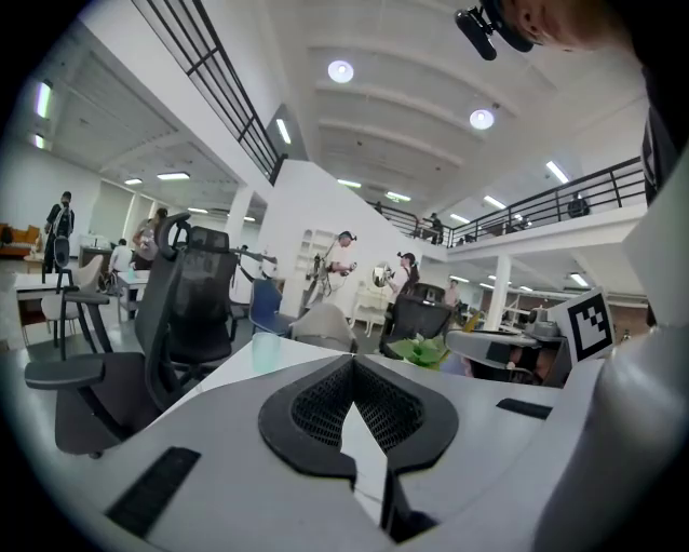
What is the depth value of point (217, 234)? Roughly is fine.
~42 in

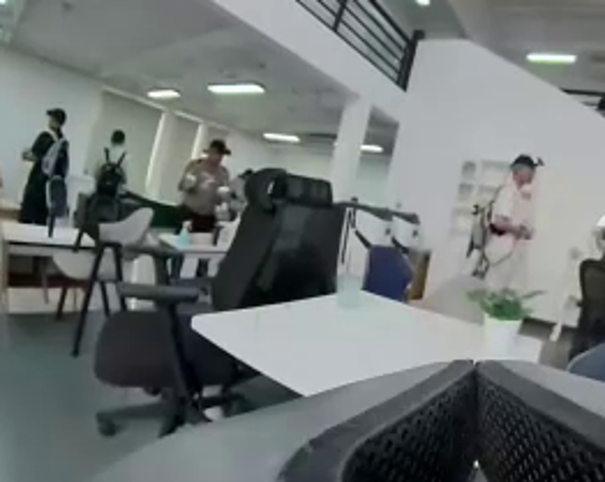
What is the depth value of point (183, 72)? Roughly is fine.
~208 in

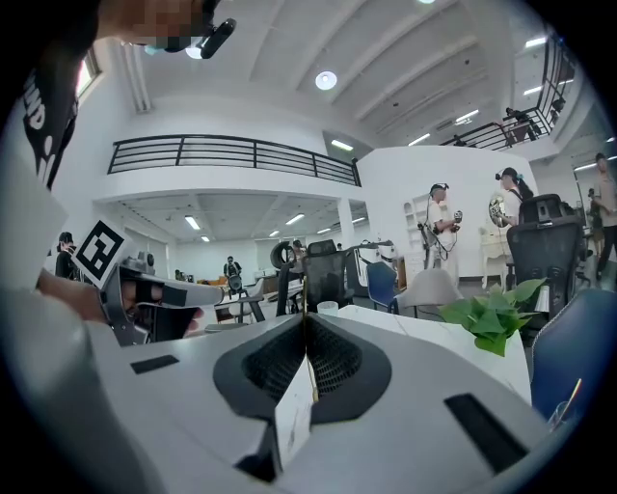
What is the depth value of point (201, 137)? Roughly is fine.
~82 in

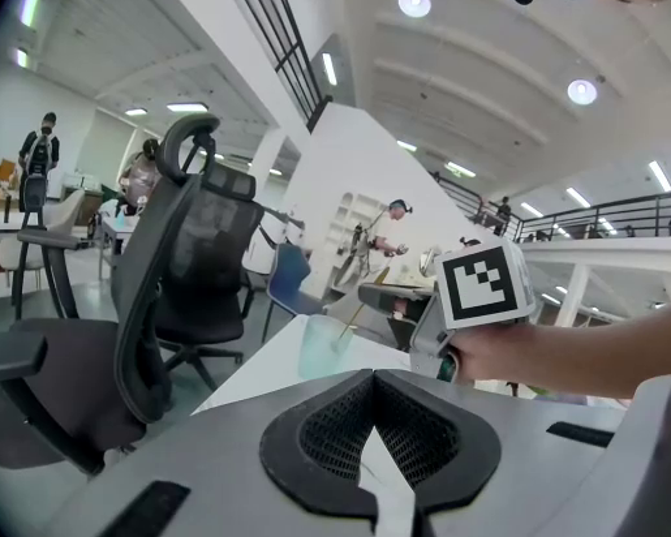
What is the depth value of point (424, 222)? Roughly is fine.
~125 in

